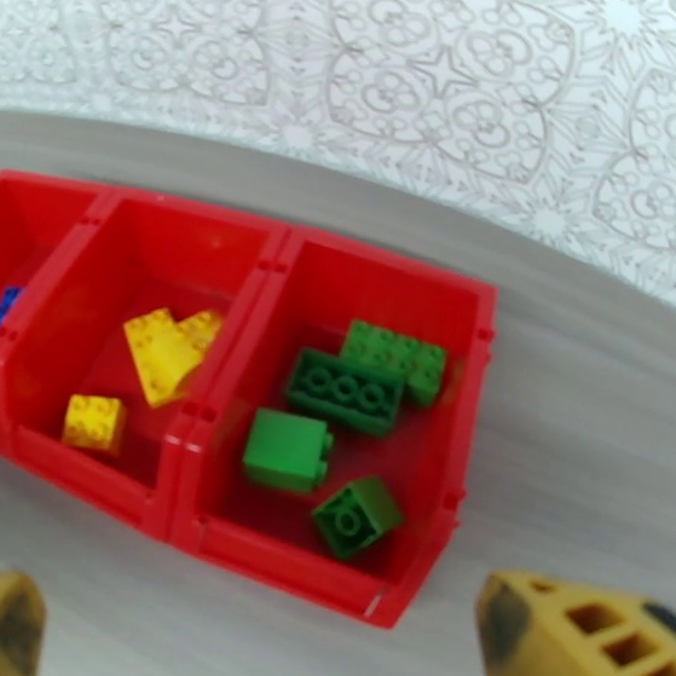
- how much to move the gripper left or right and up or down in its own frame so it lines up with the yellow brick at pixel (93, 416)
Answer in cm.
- To line the gripper up with the yellow brick at pixel (93, 416) in its own frame, it should move 11 cm left and 8 cm down.
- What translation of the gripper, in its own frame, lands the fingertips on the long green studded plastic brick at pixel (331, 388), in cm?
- The gripper should go 3 cm right, 6 cm down and 19 cm forward.
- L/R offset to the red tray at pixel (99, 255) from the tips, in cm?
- It's 11 cm left.
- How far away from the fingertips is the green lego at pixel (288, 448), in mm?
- That's about 170 mm.
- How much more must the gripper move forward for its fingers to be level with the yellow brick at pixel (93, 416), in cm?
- About 18 cm along the axis.
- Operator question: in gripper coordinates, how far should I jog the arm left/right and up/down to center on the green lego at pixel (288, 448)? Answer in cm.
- The sideways and vertical offset from the gripper's axis to the green lego at pixel (288, 448) is 1 cm right and 8 cm down.
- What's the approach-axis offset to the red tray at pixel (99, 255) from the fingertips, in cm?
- 24 cm along the approach axis.
